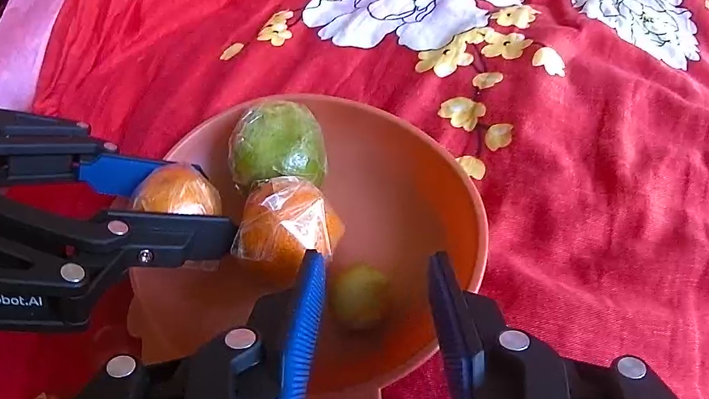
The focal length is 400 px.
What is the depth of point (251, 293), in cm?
14.9
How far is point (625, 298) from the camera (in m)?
0.123
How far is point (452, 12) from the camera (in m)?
0.252
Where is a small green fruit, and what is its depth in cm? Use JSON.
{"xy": [359, 295], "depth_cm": 13.3}
